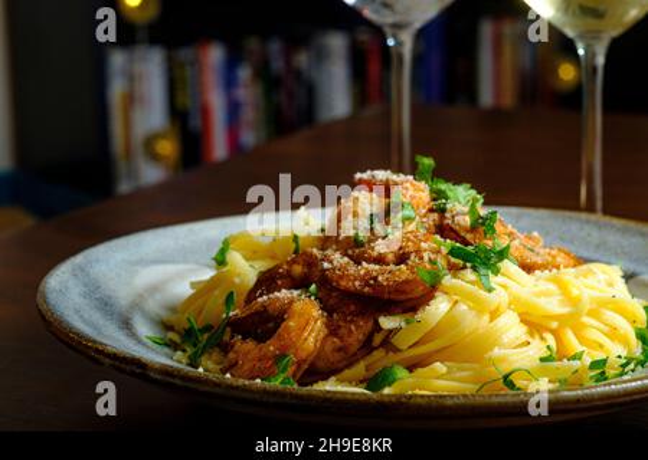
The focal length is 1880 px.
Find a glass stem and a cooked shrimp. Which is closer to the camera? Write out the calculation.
Glass stem: at (592, 122), depth ≈ 87.0 cm
Cooked shrimp: at (506, 235), depth ≈ 69.7 cm
Comparison: 69.7 < 87.0
Closer: cooked shrimp
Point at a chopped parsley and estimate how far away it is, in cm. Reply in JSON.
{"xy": [206, 334], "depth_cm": 69.6}
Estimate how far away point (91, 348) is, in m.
0.615
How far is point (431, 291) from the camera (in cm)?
65.2
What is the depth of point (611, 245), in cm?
77.5
